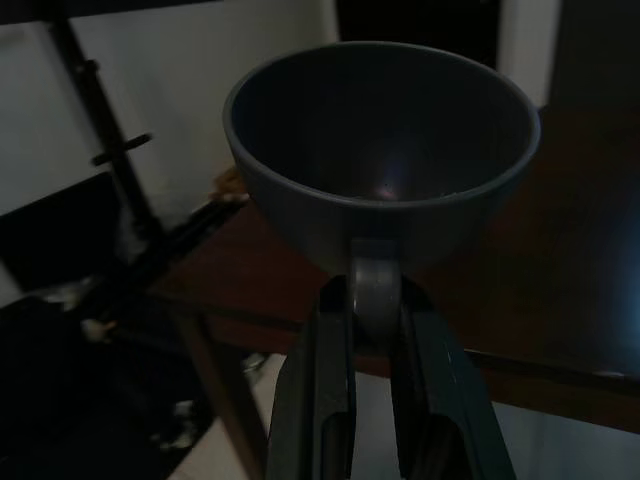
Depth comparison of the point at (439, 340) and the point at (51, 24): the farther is the point at (51, 24).
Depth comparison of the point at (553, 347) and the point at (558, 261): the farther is the point at (558, 261).
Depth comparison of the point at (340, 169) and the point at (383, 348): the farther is the point at (340, 169).
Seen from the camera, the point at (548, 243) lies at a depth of 13.3 inches.
